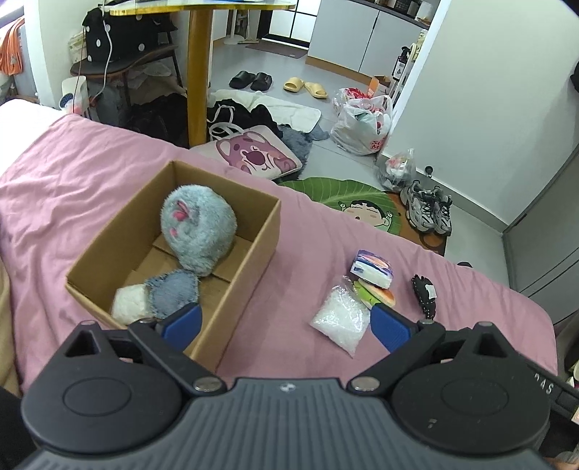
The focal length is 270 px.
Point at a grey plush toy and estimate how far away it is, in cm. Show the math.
Pixel: (198, 221)
Edges: (174, 252), (220, 196)
Size in pixels = sqrt((220 - 174)^2 + (252 - 196)^2) = 72 px
Physical size: about 8.1 cm
Distance = focal length * physical size / size in pixels = 270 * 8.1 / 72 = 30.4 cm
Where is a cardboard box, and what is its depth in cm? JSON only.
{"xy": [129, 252], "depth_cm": 28.8}
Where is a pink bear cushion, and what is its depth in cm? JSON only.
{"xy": [256, 150], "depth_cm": 102.9}
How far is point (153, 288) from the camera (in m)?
0.285
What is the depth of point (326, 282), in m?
0.351
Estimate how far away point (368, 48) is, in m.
1.741
